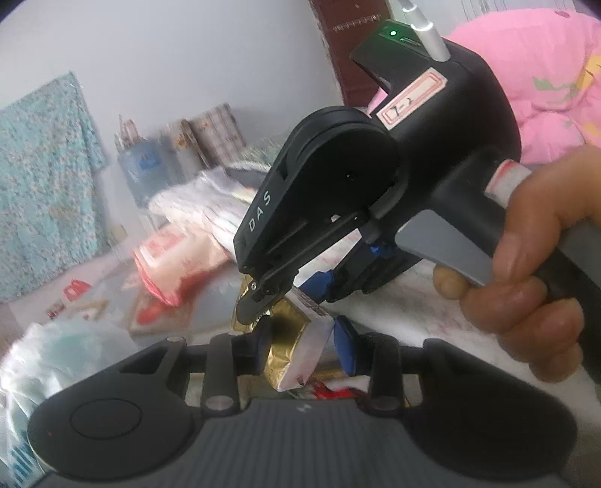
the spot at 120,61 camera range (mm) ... 1163
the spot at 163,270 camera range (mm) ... 326
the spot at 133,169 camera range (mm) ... 1316
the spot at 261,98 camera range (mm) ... 1911
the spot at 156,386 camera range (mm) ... 64
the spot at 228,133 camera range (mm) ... 1669
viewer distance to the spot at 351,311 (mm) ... 219
